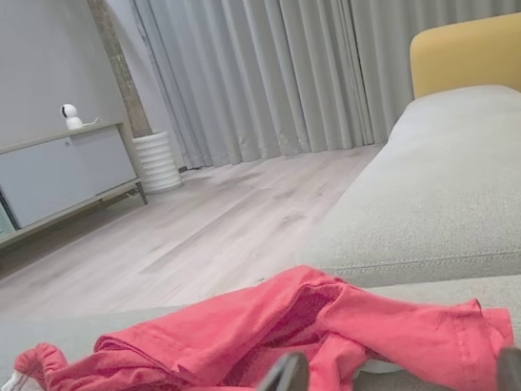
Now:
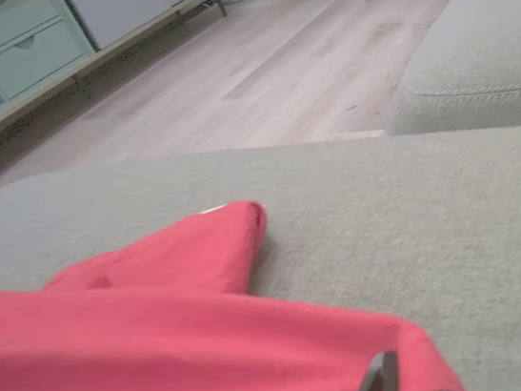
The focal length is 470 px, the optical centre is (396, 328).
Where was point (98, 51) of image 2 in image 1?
[18, 230]
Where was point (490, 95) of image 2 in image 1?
[354, 270]
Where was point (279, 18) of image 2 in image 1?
[197, 208]
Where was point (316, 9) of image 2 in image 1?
[231, 202]
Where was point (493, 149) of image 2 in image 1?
hidden
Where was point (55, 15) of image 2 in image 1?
out of view
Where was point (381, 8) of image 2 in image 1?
[287, 203]
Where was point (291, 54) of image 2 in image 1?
[207, 237]
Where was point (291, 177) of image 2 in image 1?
hidden
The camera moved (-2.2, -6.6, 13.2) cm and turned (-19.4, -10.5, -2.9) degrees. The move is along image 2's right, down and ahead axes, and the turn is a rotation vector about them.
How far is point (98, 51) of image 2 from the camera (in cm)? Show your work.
In image 1: (18, 230)
Lens distortion: too large to triangulate
Depth ≈ 191.1 cm
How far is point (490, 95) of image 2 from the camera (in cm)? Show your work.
In image 1: (354, 270)
Lens distortion: small
With the camera's turn undone = (354, 270) rotated by (19.4, 10.5, 2.9) degrees = (449, 94)
Disparity in x = 449 - 490 = -41 px
Pixels from centre = 449 - 396 = 53 px
Depth = (focal length × move right - pixels from centre × move ahead) / disparity = (470 × (-2.2) - 53 × 13.2) / (-41) = (-1034 - 699.6) / (-41) = -1733.6 / (-41) = 42.3 cm
